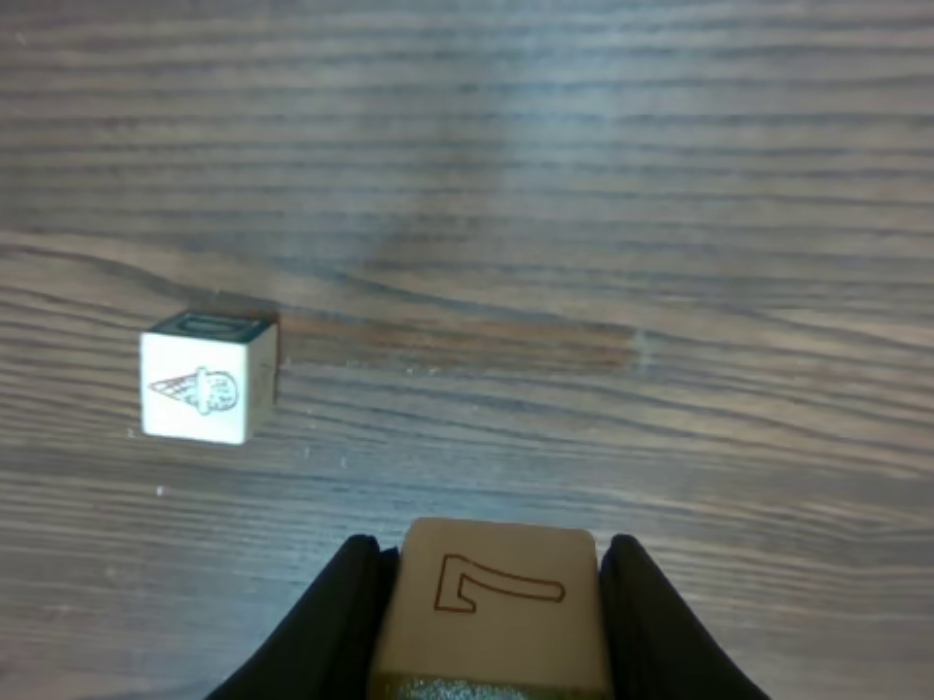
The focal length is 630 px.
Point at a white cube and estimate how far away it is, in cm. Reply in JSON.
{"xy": [207, 352], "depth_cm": 17.4}
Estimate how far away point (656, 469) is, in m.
0.22
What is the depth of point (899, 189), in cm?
19.6
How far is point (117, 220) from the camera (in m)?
0.19
